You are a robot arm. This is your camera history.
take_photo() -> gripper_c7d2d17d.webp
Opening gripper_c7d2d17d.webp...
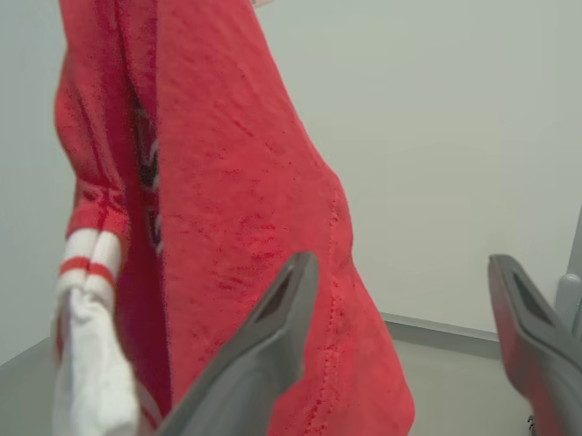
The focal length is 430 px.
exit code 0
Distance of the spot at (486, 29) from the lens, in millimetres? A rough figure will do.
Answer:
about 646 mm
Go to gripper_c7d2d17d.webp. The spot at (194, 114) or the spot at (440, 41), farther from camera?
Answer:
the spot at (440, 41)
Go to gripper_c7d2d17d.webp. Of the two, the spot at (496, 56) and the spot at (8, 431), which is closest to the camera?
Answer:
the spot at (496, 56)
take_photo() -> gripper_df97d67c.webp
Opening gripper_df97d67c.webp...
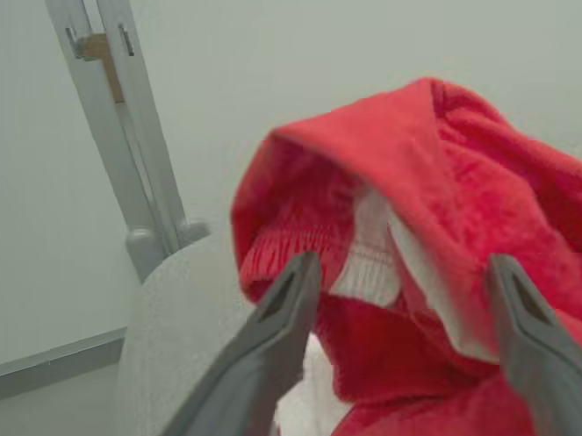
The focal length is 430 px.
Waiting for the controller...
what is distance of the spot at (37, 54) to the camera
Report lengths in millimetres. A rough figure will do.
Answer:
about 549 mm
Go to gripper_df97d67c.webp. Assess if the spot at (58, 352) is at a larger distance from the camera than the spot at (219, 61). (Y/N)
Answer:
Y
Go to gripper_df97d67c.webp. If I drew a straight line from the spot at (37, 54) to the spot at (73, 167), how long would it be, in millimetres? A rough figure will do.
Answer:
about 136 mm
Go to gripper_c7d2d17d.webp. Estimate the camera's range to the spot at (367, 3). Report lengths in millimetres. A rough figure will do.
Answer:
about 716 mm
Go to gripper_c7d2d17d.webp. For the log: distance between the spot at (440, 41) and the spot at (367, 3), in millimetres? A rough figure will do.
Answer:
about 137 mm
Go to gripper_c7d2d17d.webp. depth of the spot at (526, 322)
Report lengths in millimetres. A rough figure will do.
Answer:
about 78 mm
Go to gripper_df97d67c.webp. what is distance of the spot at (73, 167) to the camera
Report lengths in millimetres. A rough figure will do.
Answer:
about 612 mm
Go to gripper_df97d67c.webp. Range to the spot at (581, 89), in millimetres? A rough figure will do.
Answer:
about 794 mm
